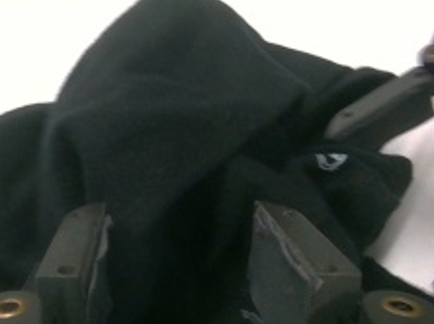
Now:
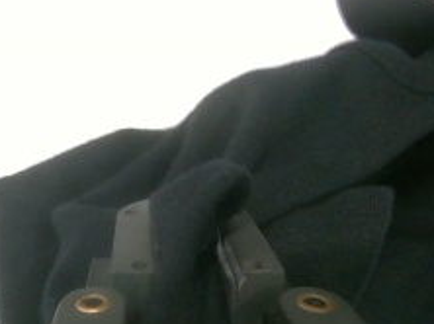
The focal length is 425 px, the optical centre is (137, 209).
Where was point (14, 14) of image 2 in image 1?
[14, 28]
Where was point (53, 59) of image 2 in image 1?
[49, 63]
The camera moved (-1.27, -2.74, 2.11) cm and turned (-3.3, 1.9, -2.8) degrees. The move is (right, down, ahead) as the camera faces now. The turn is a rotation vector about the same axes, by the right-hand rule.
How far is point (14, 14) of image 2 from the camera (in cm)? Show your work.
Match in image 1: (14, 28)
Lens distortion: small
Without the rotation = (14, 28) rotated by (3.3, -1.9, 2.8) degrees = (5, -10)
Disparity in y = -10 - 14 = -24 px
Pixels from centre = -10 - 209 = -219 px
Depth = (focal length × move down - pixels from centre × move ahead) / disparity = (425 × (-2.74) - (-219) × 2.11) / (-24) = (-1164.5 - (-462.09)) / (-24) = -702.41 / (-24) = 29.3 cm
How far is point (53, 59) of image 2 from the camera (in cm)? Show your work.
Match in image 1: (49, 63)
Lens distortion: small
Without the rotation = (49, 63) rotated by (3.3, -1.9, 2.8) degrees = (40, 29)
Disparity in y = 29 - 59 = -30 px
Pixels from centre = 29 - 209 = -180 px
Depth = (focal length × move down - pixels from centre × move ahead) / disparity = (425 × (-2.74) - (-180) × 2.11) / (-30) = (-1164.5 - (-379.8)) / (-30) = -784.7 / (-30) = 26.2 cm
